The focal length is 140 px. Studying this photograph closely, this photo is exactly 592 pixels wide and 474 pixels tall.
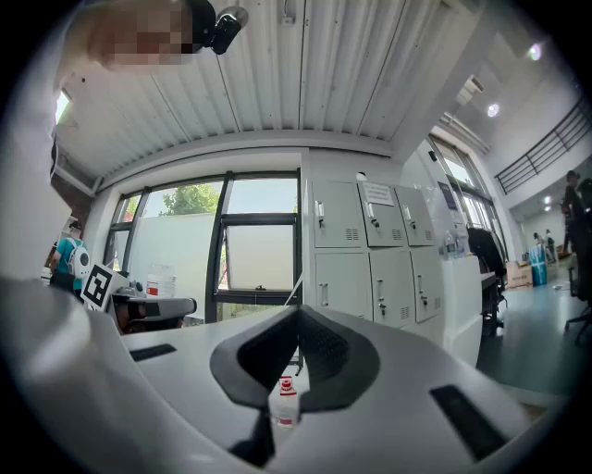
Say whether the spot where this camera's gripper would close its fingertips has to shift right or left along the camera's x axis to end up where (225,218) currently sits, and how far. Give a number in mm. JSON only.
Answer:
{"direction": "left", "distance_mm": 825}

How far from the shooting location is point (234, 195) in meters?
1.718

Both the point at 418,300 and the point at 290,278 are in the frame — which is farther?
the point at 290,278

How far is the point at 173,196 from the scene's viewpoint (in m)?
1.688

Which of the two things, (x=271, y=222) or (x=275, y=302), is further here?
(x=271, y=222)

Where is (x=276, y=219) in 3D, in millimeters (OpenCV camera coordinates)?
(-234, -183, 1494)

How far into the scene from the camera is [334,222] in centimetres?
74.6

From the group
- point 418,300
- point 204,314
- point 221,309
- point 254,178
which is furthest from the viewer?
point 254,178

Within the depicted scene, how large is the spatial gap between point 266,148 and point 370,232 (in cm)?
149.1

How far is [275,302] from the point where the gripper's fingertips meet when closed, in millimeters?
1326

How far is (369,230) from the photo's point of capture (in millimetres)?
719

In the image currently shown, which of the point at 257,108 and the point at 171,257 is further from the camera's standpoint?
the point at 171,257

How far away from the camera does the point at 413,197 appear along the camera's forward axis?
81.7 cm

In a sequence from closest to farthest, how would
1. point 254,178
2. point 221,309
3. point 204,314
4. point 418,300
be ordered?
point 418,300 → point 204,314 → point 221,309 → point 254,178

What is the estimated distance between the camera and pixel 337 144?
1.458 meters

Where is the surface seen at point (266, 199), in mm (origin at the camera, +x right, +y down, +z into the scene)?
(-388, -468, 1701)

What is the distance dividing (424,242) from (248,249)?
161.5 centimetres

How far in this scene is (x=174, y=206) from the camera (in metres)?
1.639

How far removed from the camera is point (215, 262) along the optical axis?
134.8cm

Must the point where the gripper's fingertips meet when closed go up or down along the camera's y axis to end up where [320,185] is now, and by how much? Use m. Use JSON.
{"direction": "up", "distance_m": 0.365}

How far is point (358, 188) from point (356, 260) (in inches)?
18.00

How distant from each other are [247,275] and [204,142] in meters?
1.773

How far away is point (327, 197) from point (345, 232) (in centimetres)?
23.1

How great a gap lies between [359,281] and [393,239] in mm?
329

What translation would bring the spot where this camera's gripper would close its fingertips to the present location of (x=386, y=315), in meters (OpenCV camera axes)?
(0.461, 0.351, 0.487)

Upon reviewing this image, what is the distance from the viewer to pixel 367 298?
0.625 m

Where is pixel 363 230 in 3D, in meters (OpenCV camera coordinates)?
(0.370, -0.037, 0.737)
